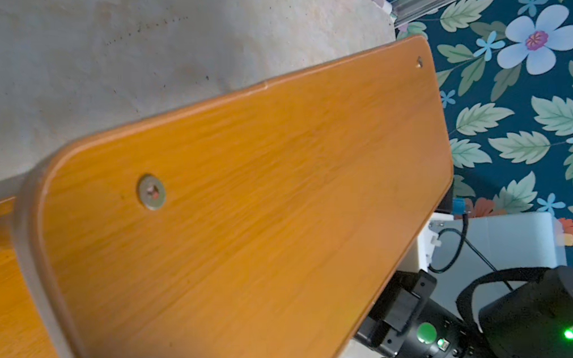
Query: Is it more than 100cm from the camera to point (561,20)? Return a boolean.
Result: false
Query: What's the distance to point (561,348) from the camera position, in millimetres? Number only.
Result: 285
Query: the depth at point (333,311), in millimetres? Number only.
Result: 151
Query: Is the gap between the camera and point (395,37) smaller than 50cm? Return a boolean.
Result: false
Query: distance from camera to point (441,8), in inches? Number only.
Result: 31.2
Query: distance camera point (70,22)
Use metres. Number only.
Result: 0.232
